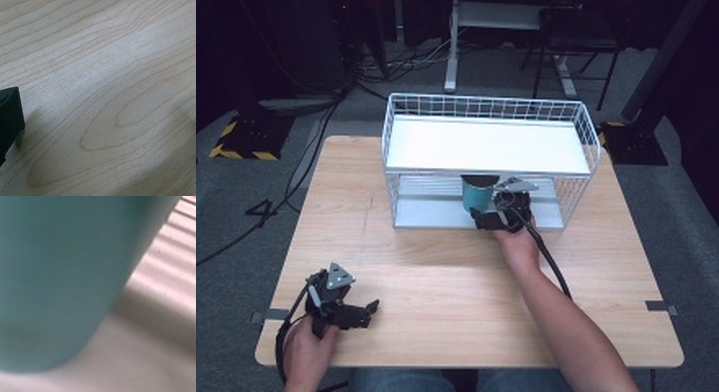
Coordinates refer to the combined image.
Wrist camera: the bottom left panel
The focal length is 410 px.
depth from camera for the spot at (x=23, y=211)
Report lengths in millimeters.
approximately 67 millimeters

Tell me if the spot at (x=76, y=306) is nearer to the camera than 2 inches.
no

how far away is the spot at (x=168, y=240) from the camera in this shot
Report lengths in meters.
approximately 0.188 meters

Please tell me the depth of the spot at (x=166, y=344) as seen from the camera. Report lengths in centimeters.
approximately 15.8 centimeters

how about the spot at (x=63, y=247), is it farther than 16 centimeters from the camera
no

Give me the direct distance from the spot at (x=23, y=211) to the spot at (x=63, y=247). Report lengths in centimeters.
approximately 1.3 centimeters

